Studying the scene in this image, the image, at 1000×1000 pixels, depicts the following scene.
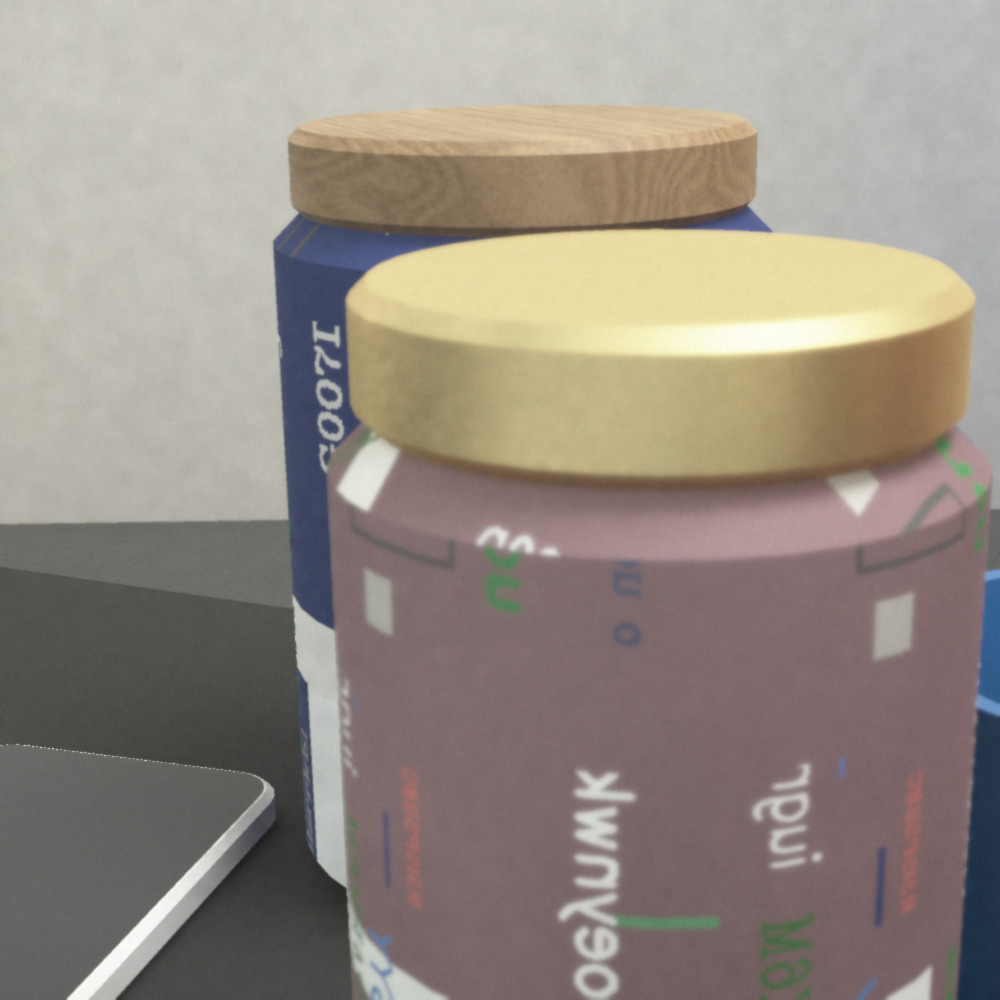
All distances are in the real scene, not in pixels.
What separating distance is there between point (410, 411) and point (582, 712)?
33 mm

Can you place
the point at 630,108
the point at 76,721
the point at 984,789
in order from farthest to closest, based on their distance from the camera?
the point at 76,721 → the point at 630,108 → the point at 984,789

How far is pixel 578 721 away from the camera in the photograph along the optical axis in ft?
0.515

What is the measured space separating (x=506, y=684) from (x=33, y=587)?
358 millimetres

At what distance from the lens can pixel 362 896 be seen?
18.5 centimetres

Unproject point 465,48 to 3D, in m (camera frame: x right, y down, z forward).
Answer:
(-0.063, -0.829, 3.131)

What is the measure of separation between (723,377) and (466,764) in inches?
1.78

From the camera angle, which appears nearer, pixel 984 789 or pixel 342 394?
pixel 984 789

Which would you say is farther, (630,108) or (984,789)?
(630,108)

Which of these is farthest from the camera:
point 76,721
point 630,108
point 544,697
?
point 76,721

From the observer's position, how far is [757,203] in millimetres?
3210

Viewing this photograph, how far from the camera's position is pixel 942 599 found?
0.164 metres

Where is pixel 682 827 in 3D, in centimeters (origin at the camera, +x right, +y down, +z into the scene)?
(1.7, 3.0, 15.9)

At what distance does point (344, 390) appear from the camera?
0.281m

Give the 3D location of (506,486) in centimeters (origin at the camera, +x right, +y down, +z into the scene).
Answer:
(0.1, -0.1, 15.8)

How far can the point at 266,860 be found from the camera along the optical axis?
13.18 inches

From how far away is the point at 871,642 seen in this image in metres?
0.158

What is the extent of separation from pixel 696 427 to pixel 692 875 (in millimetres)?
43

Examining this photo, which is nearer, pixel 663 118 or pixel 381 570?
pixel 381 570

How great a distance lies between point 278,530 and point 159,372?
38.3 centimetres

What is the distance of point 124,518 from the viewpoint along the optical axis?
339.9 cm

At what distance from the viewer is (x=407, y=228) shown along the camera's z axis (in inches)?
10.62

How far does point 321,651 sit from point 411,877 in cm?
13.2
